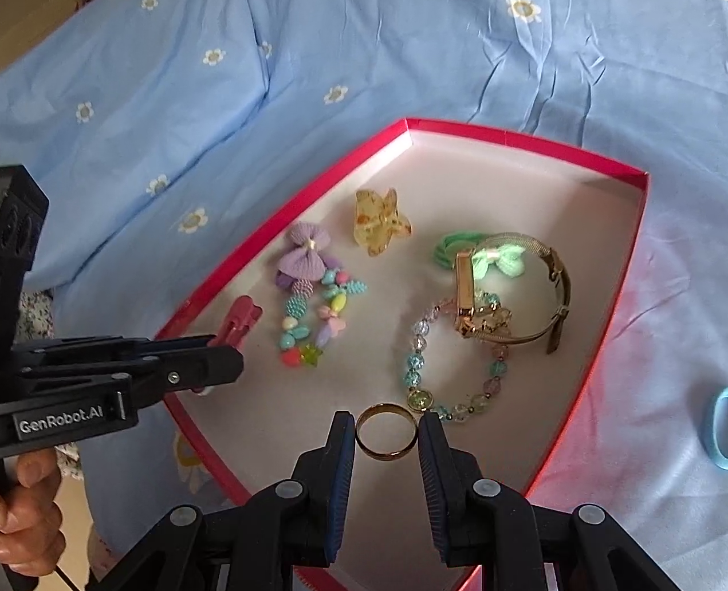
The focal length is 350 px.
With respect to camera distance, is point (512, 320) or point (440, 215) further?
point (440, 215)

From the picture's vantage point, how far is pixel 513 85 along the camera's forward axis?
357mm

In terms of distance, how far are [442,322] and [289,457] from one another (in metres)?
0.101

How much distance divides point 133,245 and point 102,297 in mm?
97

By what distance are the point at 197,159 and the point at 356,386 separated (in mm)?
612

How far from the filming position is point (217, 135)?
0.609 meters

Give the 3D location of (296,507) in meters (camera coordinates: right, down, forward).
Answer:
(-0.016, 0.048, 0.069)

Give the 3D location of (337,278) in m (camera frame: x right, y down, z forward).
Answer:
(-0.016, -0.011, 0.212)

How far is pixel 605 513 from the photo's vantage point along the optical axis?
0.180 feet

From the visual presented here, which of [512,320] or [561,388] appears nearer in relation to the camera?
[561,388]

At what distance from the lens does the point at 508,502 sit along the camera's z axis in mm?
65

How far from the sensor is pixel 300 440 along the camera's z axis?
0.155 meters

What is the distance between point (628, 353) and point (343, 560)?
15.8 centimetres

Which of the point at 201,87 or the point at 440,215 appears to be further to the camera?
the point at 201,87

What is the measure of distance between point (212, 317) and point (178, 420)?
8.5 centimetres

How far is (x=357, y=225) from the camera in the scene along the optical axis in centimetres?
21.0

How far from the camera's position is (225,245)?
338mm

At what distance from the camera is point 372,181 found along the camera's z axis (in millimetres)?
281

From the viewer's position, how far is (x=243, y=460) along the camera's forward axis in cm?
15.5

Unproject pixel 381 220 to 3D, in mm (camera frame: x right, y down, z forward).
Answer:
(10, -46, 212)

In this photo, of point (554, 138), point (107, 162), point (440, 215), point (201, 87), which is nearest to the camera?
point (440, 215)

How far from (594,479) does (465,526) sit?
77 millimetres

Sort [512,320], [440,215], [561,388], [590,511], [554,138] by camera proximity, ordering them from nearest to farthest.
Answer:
[590,511] < [561,388] < [512,320] < [440,215] < [554,138]
